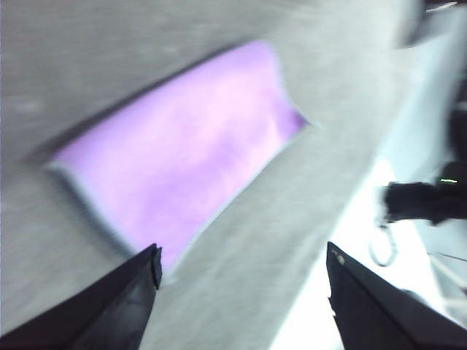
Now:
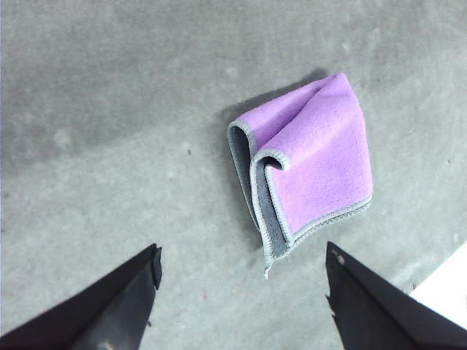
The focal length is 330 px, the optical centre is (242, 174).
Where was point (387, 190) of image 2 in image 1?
[263, 178]
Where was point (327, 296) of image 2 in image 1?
[232, 304]
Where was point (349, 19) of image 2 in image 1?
[166, 19]
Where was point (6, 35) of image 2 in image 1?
out of view
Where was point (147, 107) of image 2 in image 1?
out of view
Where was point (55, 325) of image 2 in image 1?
on the gripper
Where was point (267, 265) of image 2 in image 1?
hidden
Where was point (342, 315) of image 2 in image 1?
on the gripper
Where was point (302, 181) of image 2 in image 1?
[161, 202]
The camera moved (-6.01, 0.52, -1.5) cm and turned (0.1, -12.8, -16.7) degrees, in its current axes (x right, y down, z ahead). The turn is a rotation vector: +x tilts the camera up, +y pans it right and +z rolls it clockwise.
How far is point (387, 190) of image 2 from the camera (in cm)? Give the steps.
Same point in image 1: (263, 178)
Lens distortion: small
With the camera's turn undone = (263, 178) rotated by (-0.1, 12.8, 16.7) degrees = (336, 196)
Disparity in x = 336 - 387 = -51 px
Pixels from centre = 336 - 242 = 94 px
Depth = (focal length · move right - pixels from centre · move ahead) / disparity = (330 · (-6.01) - 94 · (-1.5)) / (-51) = (-1983.3 - (-141)) / (-51) = -1842.3 / (-51) = 36.1 cm
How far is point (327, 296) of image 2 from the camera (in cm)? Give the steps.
Same point in image 1: (232, 304)
Lens distortion: small
With the camera's turn undone = (232, 304) rotated by (-0.1, 12.8, 16.7) degrees = (268, 308)
Disparity in x = 268 - 327 = -59 px
Pixels from centre = 268 - 242 = 26 px
Depth = (focal length · move right - pixels from centre · move ahead) / disparity = (330 · (-6.01) - 26 · (-1.5)) / (-59) = (-1983.3 - (-39)) / (-59) = -1944.3 / (-59) = 33.0 cm
